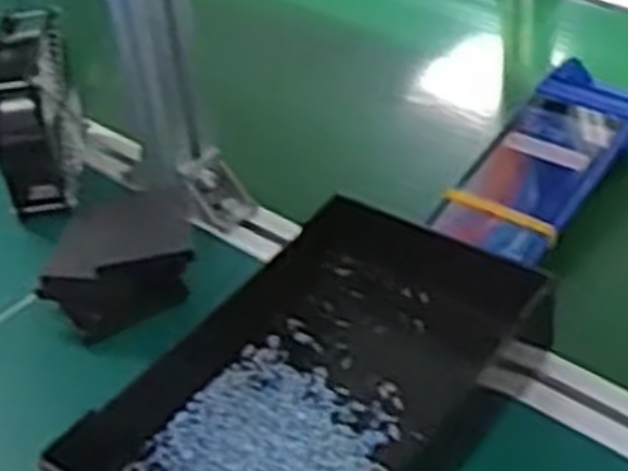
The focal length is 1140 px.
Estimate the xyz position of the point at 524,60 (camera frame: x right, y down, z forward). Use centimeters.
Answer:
(20.4, -16.9, 108.5)

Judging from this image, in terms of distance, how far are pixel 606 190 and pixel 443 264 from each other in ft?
0.661

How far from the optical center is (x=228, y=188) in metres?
0.814

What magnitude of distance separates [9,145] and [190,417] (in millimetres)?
259

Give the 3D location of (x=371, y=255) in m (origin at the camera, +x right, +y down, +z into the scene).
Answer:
(0.037, 0.012, 0.730)

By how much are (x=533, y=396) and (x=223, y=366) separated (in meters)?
0.179

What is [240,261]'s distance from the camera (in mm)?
756

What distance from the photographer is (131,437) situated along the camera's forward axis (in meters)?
0.627

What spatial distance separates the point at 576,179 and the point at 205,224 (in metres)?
0.254

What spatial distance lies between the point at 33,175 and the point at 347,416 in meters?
0.308

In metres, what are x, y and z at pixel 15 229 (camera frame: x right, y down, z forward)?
(-0.213, -0.005, 0.819)

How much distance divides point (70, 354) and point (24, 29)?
0.259m

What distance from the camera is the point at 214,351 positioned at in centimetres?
67.0

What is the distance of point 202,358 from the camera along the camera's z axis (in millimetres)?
663

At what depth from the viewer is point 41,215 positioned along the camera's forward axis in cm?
82.8

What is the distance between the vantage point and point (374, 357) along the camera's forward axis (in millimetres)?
681

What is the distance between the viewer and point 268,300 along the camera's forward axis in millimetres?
690

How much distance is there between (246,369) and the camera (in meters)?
0.679
